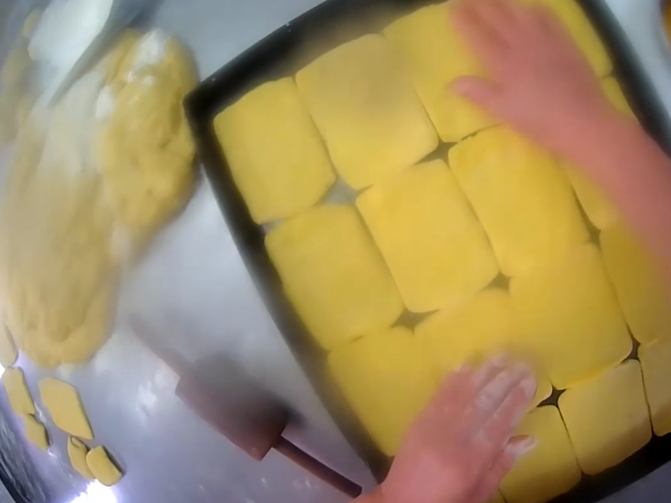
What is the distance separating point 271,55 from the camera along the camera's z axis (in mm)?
343

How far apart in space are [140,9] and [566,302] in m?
0.62

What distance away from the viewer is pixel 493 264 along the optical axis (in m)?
0.34

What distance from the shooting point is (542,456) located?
13.38 inches

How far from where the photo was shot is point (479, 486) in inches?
9.72

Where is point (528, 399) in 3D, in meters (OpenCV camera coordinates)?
(0.142, 0.115, 0.261)

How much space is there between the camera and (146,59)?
1.220 feet

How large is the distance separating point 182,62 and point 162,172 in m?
0.12

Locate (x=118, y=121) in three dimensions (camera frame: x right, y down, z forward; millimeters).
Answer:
(-247, -137, 375)

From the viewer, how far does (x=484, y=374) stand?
293 mm

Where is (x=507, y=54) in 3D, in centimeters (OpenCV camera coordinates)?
(14.4, -17.7, 29.6)

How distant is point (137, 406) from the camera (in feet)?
1.60

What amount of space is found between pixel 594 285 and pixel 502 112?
186 millimetres

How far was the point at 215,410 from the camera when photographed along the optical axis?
395 millimetres

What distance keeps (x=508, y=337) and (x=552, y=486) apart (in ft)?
0.66

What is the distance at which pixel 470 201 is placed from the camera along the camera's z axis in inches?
13.40
